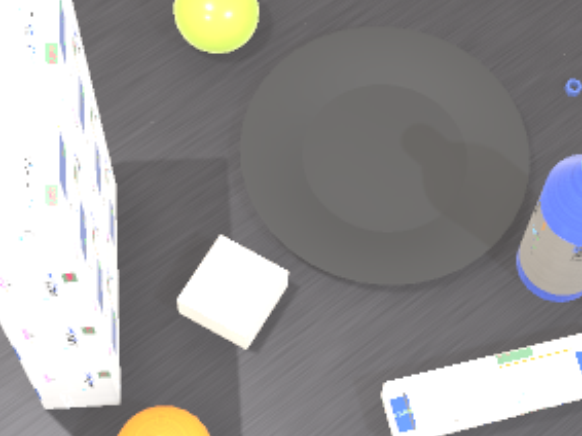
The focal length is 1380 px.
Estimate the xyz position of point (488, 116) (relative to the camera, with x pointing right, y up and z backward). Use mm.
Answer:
(167, 86, -1162)

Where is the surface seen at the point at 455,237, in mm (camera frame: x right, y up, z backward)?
(134, -16, -1114)

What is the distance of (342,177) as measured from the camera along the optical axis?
45.01 inches

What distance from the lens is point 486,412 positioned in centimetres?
102.6

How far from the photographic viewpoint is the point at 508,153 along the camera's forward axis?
1146mm

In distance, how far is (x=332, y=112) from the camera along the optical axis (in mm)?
1169

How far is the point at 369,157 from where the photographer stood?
1.15 meters

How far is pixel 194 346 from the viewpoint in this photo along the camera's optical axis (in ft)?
3.56

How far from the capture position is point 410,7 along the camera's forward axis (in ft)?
4.00

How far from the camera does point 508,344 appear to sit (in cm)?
108.7

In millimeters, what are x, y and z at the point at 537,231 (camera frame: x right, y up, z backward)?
(187, -10, -1034)

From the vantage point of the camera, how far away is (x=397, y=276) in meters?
1.10
